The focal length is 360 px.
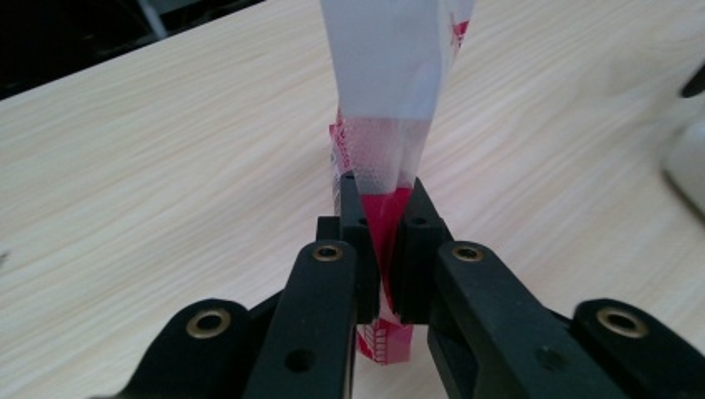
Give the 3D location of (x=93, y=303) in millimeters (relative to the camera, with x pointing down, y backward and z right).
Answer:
(56, -192, -139)

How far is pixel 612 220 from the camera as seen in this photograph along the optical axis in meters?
0.19

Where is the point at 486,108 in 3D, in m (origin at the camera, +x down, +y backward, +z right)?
(-0.065, -0.259, 0.097)

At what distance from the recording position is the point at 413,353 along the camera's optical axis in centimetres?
16.0

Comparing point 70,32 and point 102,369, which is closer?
point 102,369

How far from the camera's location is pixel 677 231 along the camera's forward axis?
0.599 ft

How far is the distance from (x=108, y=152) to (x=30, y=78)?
156.5 centimetres

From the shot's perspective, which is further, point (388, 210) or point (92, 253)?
point (92, 253)

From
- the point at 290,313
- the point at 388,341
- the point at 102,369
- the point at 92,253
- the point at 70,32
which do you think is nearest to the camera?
the point at 290,313

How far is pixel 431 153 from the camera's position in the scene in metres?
0.24

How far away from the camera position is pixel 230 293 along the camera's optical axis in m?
0.19

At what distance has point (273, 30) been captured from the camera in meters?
0.37

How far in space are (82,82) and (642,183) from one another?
462 mm

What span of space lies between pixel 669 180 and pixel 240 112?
0.947 ft

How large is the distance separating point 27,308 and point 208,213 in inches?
4.13

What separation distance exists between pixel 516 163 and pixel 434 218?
16.4 cm

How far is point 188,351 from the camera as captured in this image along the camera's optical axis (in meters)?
0.05

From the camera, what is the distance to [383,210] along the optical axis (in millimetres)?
88

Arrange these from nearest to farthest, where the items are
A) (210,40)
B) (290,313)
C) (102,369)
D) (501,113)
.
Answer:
1. (290,313)
2. (102,369)
3. (501,113)
4. (210,40)

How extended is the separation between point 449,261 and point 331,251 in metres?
0.03

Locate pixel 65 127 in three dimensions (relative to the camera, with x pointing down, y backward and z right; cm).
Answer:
(-6.1, -30.2, -24.2)

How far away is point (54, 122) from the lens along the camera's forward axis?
12.10 inches

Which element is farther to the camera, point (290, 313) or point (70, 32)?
point (70, 32)
